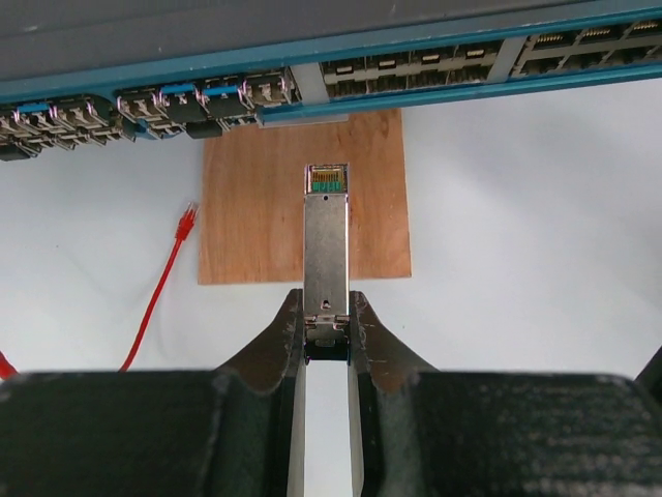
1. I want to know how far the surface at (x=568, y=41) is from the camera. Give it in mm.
126
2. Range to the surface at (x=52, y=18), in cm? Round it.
13
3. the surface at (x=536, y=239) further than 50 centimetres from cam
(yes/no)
no
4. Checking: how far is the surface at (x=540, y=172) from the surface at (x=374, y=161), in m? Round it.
0.17
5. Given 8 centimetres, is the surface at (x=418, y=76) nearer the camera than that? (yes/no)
no
